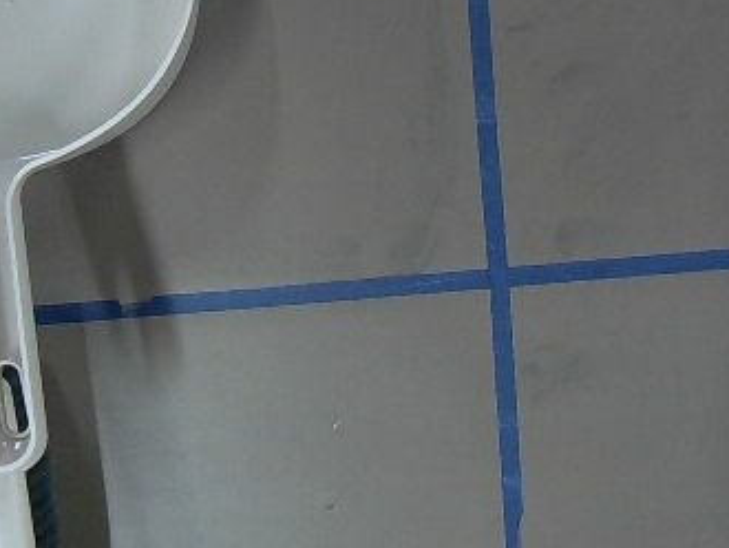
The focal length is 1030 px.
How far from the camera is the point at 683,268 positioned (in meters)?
0.50

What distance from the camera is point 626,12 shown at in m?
0.50

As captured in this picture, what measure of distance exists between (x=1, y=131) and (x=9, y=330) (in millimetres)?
118

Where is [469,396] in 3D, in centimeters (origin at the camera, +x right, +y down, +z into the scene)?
(5.2, 6.1, 50.9)

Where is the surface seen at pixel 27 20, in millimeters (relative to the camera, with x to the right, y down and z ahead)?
(-162, -122, 503)

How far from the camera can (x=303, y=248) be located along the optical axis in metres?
0.51

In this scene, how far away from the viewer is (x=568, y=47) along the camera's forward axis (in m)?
0.50

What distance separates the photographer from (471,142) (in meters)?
0.50

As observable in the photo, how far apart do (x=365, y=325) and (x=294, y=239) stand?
2.16 inches

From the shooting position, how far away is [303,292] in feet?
1.67

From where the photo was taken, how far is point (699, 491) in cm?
50.8

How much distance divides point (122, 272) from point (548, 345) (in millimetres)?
214

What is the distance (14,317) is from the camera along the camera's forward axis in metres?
0.44

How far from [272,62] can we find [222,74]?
0.083 ft

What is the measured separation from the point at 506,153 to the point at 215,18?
155 millimetres

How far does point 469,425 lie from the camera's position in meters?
0.51

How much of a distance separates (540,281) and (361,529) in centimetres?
15.3

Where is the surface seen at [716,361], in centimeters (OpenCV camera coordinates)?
(17.4, 4.3, 50.5)
